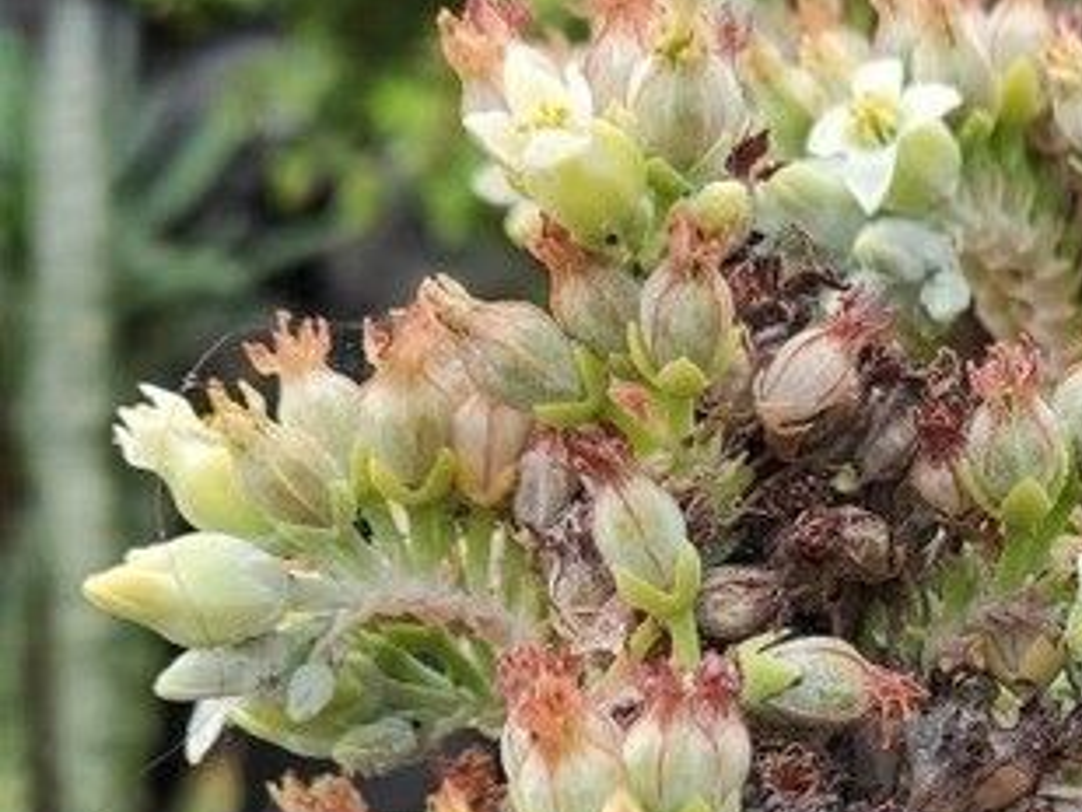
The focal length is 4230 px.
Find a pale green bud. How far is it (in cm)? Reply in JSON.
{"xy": [197, 589], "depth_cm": 36.2}
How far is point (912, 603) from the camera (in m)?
0.379
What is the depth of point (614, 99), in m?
0.373
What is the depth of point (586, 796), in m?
0.344
